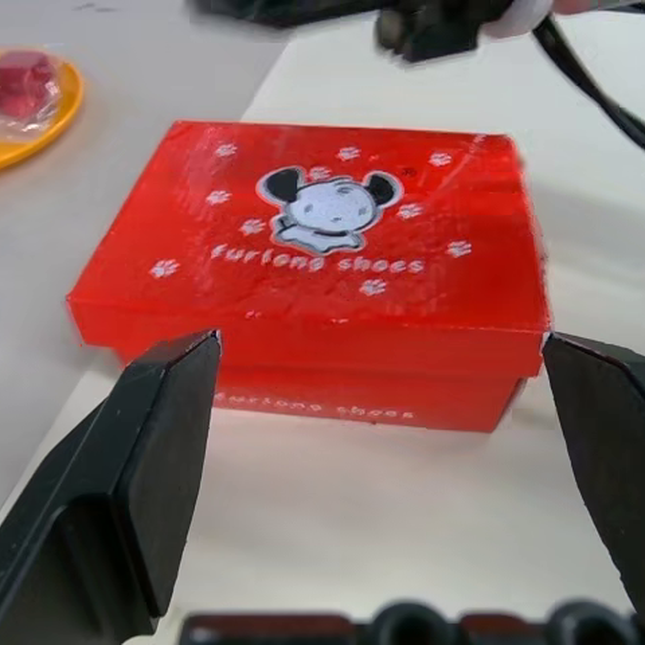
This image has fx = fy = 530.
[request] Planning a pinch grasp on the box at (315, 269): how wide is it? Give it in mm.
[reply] Approximately 200 mm.
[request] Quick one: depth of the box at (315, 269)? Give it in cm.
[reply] Approximately 22.7 cm.
